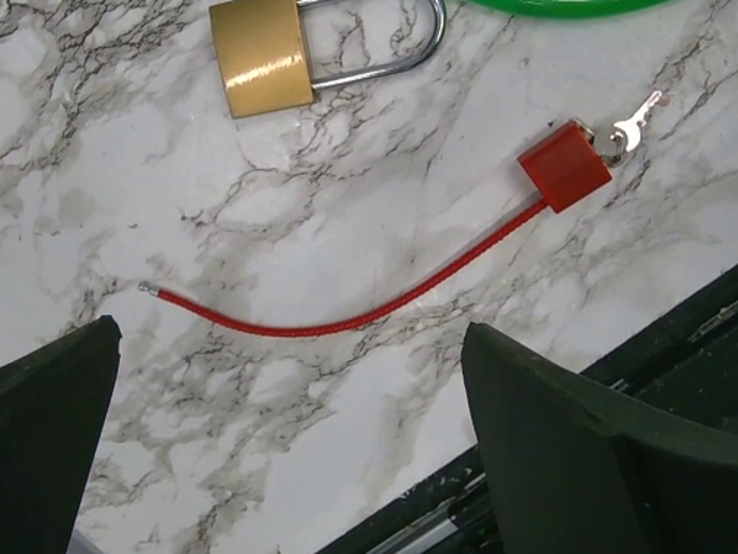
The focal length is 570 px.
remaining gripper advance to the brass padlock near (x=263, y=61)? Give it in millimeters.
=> 179 millimeters
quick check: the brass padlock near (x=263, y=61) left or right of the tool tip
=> Left
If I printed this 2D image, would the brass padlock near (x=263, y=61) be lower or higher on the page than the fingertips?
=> Higher
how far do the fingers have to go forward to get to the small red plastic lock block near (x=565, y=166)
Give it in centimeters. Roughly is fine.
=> 13 centimeters
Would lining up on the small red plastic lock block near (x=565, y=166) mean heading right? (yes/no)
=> Yes
